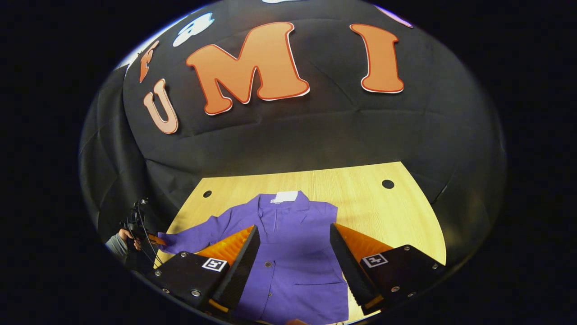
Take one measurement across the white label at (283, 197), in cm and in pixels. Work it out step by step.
Actual span ≈ 9.0 cm
Edges: (274, 198), (297, 196)
Span in pixels = √((297 - 274)² + (198 - 196)²) = 23 px
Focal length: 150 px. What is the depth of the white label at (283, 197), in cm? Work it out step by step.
Distance from the camera = focal length × actual span / span in pixels = 150 × 9.0 / 23 = 58.7 cm
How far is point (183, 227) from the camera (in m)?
0.461
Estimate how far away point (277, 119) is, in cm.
45.7
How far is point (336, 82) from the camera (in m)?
0.333
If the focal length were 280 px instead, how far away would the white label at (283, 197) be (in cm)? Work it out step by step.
Distance from the camera = focal length × actual span / span in pixels = 280 × 9.0 / 23 = 109.6 cm
